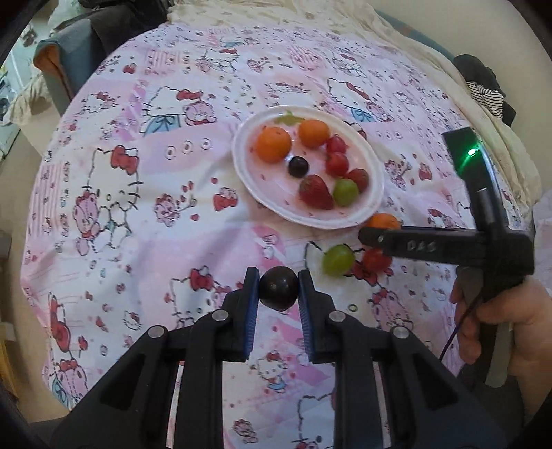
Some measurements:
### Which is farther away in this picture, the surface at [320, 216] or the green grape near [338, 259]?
surface at [320, 216]

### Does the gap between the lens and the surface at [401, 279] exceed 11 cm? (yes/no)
Yes

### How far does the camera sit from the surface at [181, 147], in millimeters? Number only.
227

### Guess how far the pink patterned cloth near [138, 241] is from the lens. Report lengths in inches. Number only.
6.7

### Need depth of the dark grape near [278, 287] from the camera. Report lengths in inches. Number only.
4.2

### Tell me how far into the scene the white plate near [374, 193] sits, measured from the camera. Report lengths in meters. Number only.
0.249

